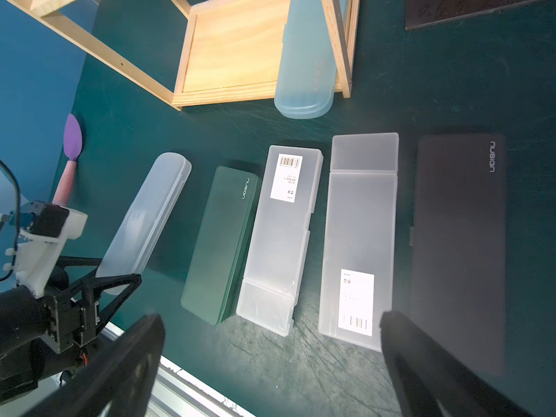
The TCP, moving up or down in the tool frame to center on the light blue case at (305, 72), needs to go 9.1 cm up.
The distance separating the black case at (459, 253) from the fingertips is 22.1 cm.
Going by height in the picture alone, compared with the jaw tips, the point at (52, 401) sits lower.
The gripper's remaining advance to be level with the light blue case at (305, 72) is 27.0 cm.
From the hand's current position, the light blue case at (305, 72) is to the right.
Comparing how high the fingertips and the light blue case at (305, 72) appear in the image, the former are lower.
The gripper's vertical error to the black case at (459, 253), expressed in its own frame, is 5.2 cm down.
